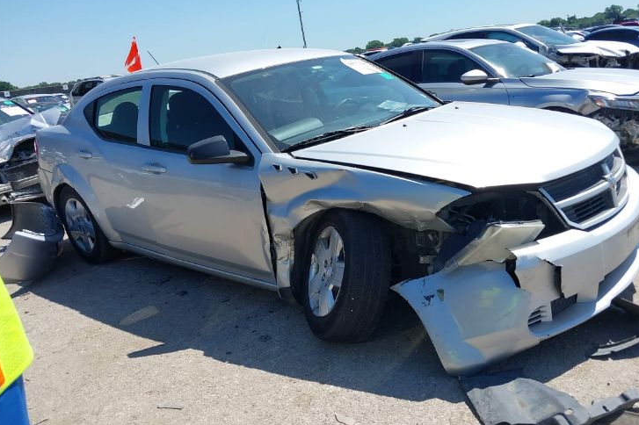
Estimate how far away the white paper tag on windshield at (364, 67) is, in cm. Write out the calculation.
Opposite edges: (341, 59), (382, 73)
True size ≈ 33.8 cm
Apparent size = sqrt((382 - 341)^2 + (73 - 59)^2) = 43 px
Focal length ≈ 630 px
Depth = focal length * true size / apparent size = 630 * 33.8 / 43 = 495.2 cm
